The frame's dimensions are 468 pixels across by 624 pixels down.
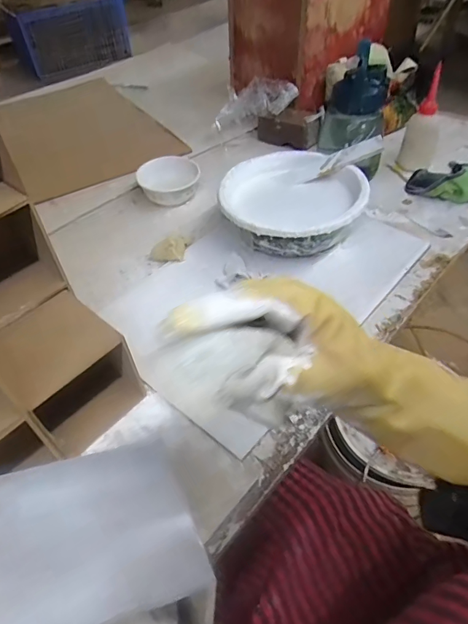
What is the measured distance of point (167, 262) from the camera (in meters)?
0.682

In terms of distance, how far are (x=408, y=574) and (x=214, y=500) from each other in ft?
0.662

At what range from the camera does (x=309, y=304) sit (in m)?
0.256

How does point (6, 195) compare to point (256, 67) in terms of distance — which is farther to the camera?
point (256, 67)

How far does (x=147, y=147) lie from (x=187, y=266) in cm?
42.4

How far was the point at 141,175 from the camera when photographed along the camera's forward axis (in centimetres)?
77.8

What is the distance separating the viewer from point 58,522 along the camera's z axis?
247 millimetres

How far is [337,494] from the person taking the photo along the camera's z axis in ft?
1.690

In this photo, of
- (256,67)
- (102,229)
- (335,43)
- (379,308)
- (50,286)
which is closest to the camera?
(50,286)

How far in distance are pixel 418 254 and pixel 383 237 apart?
0.198ft

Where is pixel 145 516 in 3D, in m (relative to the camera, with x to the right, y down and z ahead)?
(-0.052, 0.119, 0.252)

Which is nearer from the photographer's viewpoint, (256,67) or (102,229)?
(102,229)

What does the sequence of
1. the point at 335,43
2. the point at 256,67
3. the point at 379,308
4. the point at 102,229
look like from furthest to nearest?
1. the point at 256,67
2. the point at 335,43
3. the point at 102,229
4. the point at 379,308

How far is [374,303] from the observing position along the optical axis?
0.586m

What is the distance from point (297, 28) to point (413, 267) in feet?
1.873

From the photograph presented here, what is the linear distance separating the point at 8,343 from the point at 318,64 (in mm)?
821

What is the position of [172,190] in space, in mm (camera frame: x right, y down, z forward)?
(-108, -216, 772)

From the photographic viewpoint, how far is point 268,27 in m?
0.925

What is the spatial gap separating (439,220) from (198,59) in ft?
3.068

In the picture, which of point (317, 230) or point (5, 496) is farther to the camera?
point (317, 230)

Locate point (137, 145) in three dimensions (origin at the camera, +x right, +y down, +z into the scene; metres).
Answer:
(-0.213, -0.367, 0.957)

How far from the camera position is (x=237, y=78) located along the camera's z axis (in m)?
1.060

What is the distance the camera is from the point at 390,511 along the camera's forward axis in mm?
500
